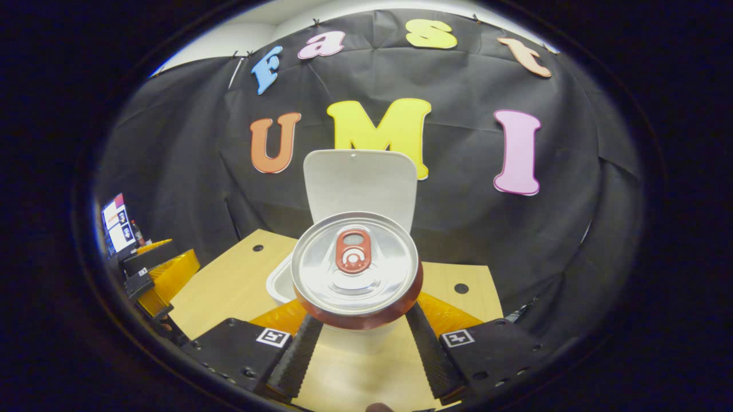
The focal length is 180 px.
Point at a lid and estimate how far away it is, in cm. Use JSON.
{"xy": [357, 179], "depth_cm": 29.0}
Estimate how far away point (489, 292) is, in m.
0.478
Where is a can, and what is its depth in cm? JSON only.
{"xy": [355, 264], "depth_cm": 9.4}
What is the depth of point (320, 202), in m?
0.324
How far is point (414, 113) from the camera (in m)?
0.477
